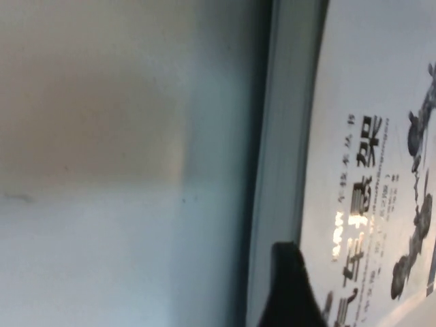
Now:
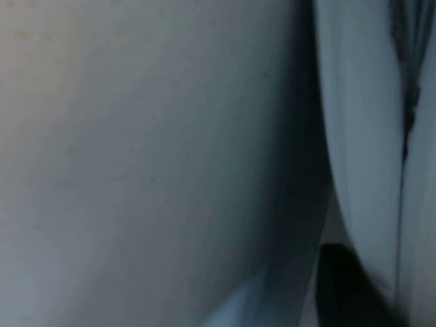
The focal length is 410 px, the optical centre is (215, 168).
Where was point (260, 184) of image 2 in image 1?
[239, 128]
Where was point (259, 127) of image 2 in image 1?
[234, 88]
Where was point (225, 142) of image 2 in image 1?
[210, 93]
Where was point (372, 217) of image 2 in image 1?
[295, 131]
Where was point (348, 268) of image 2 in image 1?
on the gripper
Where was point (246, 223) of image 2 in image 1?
[229, 153]
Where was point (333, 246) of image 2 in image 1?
on the gripper
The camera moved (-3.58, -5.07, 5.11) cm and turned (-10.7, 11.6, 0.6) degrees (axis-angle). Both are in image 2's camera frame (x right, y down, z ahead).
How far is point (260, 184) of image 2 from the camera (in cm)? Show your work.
Match in image 1: (239, 128)
Lens distortion: small
Without the rotation = (239, 128) rotated by (10.7, -11.6, -0.6) degrees = (154, 48)
Disparity in y = 48 - 184 = -136 px
Pixels from centre = 48 - 168 = -120 px
Depth = (focal length * move down - pixels from centre * move ahead) / disparity = (410 * (-5.07) - (-120) * 5.11) / (-136) = (-2078.7 - (-613.2)) / (-136) = -1465.5 / (-136) = 10.8 cm
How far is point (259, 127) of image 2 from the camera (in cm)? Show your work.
Match in image 1: (234, 88)
Lens distortion: small
Without the rotation = (234, 88) rotated by (10.7, -11.6, -0.6) degrees = (148, 3)
Disparity in y = 3 - 127 = -124 px
Pixels from centre = 3 - 168 = -165 px
Depth = (focal length * move down - pixels from centre * move ahead) / disparity = (410 * (-5.07) - (-165) * 5.11) / (-124) = (-2078.7 - (-843.15)) / (-124) = -1235.55 / (-124) = 10.0 cm
